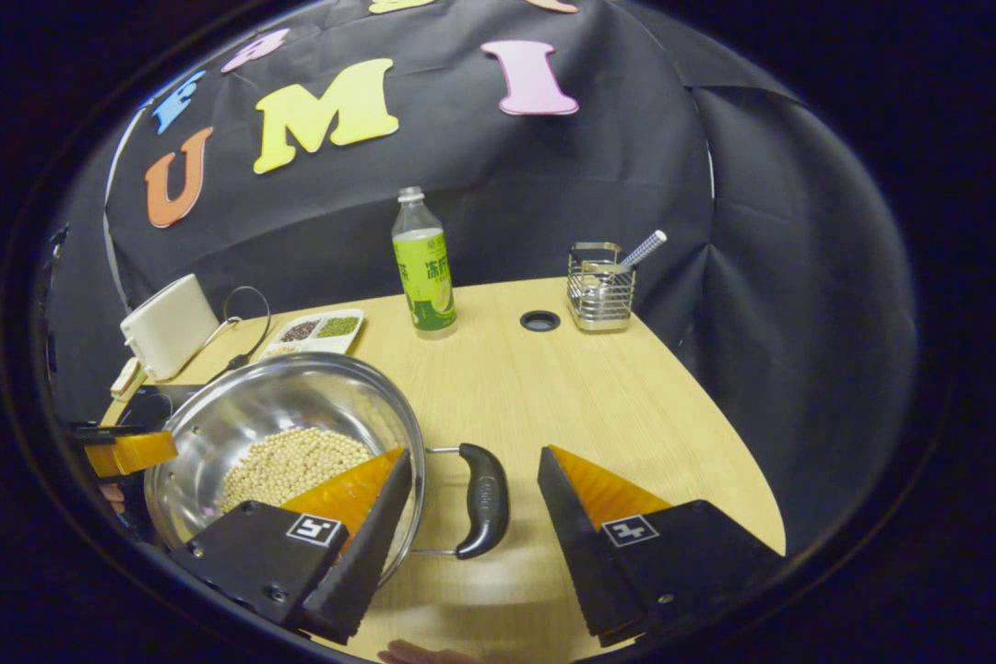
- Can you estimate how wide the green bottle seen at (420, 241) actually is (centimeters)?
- 5.8 cm
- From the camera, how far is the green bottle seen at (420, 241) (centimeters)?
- 31.4 cm
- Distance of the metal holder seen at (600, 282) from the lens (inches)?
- 12.7 in
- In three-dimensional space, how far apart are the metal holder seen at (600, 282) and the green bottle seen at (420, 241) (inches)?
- 8.5 in
